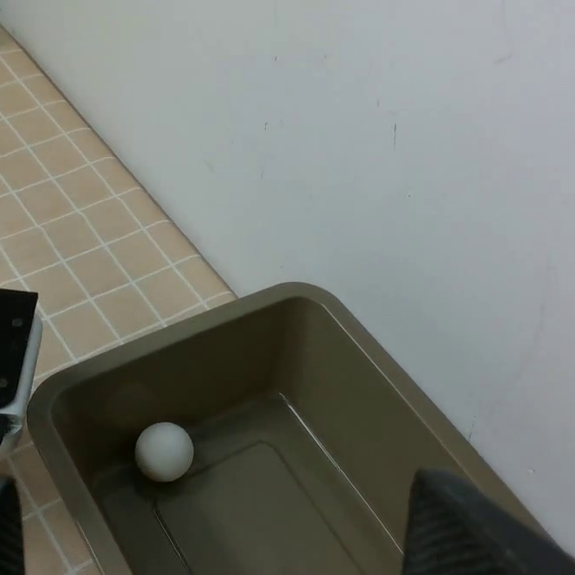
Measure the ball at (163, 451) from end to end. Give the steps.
Actual span ≈ 3.9 cm
Edges: (151, 425), (177, 479)
Apparent span = √((177 - 151)² + (479 - 425)²) = 60 px
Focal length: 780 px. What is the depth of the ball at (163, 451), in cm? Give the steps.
Distance = focal length × actual span / apparent span = 780 × 3.9 / 60 = 50.7 cm
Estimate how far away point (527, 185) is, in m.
0.377
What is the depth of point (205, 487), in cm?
54.2
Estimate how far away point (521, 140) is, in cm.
36.9
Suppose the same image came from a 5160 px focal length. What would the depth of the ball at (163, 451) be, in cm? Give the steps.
Distance = focal length × actual span / apparent span = 5160 × 3.9 / 60 = 335.4 cm
